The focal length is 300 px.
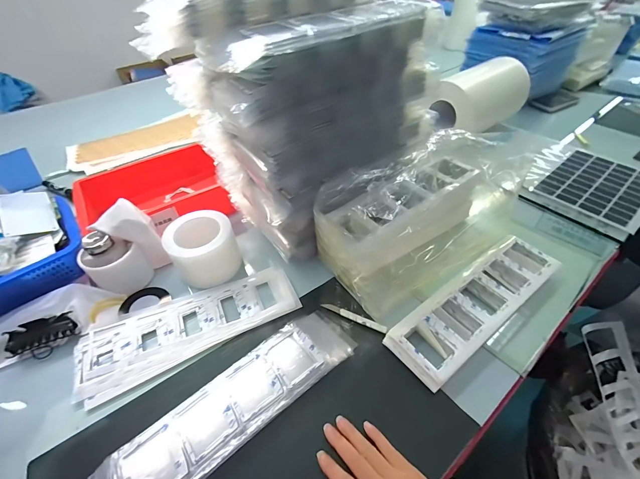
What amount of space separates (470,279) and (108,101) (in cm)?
175.1

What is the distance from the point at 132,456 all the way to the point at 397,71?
62.0 centimetres

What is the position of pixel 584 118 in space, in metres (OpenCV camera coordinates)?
(1.003, -0.457, 1.143)

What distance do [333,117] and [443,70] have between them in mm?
1456

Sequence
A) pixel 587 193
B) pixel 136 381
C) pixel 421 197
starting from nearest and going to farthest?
pixel 136 381 → pixel 421 197 → pixel 587 193

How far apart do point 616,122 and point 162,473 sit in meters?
1.413

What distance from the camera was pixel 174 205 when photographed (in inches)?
23.21

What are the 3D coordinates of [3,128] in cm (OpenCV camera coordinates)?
(-124.2, -43.6, 118.3)

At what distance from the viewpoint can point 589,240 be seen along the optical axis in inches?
22.63

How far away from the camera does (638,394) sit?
60.9 centimetres

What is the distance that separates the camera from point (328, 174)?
47.4cm

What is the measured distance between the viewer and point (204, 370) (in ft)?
1.492

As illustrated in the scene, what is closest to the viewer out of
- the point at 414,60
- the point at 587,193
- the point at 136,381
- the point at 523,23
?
the point at 136,381

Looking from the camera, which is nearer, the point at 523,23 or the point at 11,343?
the point at 11,343

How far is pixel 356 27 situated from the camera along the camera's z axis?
37.3 centimetres

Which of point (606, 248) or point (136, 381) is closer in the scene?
point (136, 381)

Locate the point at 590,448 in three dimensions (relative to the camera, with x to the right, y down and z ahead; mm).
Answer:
(543, 420, 604)

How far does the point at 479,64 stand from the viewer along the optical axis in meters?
0.967

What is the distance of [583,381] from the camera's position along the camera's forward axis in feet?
1.949

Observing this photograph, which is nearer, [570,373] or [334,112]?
[334,112]

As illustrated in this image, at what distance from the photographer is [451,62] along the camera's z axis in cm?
150.4

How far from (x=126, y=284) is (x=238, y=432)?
0.319 meters

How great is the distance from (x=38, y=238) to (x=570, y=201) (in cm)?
104.1
